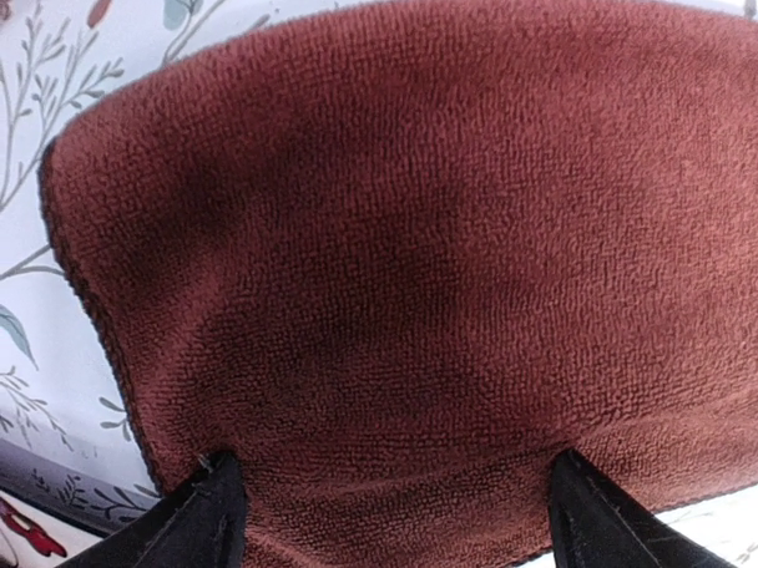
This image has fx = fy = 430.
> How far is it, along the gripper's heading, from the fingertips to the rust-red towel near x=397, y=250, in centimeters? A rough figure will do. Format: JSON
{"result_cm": 1}
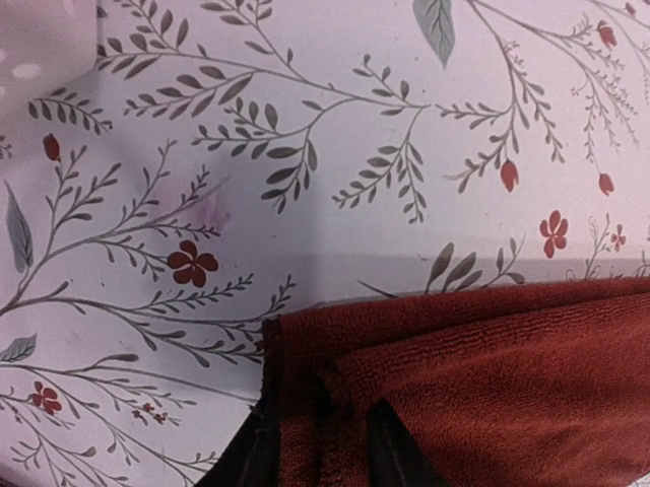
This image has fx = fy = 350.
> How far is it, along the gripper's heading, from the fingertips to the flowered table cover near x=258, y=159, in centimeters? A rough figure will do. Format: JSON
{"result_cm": 3}
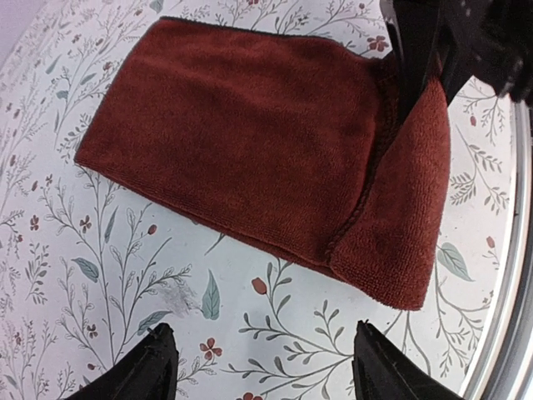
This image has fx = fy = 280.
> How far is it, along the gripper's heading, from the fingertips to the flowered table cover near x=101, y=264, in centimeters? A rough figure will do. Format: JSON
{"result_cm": 9}
